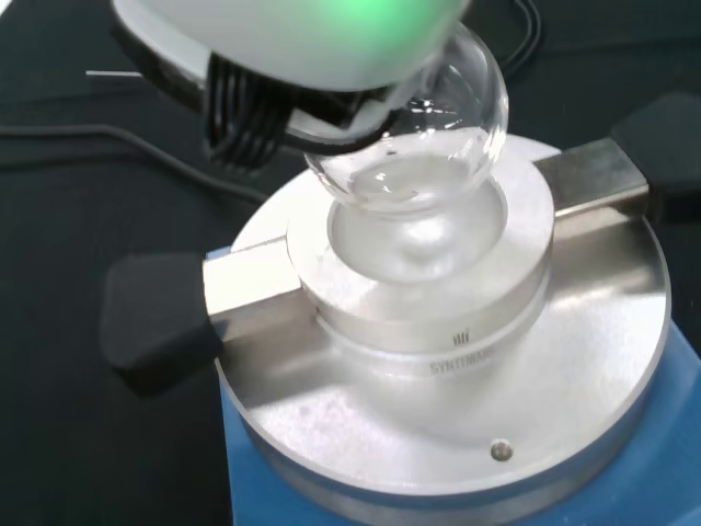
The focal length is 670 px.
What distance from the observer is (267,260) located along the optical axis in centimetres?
20.1

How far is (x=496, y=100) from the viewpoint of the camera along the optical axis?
0.521ft

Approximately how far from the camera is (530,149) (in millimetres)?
222

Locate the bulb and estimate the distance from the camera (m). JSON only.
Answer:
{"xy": [417, 144], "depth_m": 0.157}

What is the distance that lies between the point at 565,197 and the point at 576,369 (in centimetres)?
4.9

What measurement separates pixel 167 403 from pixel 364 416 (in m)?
0.15

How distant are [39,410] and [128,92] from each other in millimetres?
242

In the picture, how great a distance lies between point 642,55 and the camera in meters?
0.41

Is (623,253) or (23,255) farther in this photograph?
(23,255)

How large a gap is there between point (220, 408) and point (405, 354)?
0.14 metres

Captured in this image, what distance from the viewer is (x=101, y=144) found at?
1.425 feet

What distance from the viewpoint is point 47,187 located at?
414 millimetres

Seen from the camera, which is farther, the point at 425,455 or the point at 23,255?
the point at 23,255

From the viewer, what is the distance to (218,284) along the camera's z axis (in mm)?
198

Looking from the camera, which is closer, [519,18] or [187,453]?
[187,453]

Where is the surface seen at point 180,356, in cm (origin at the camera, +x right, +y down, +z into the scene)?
(-4.9, 2.6, 19.2)

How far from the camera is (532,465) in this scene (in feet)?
0.57

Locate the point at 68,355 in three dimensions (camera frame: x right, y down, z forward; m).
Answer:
(-0.140, 0.045, 0.331)
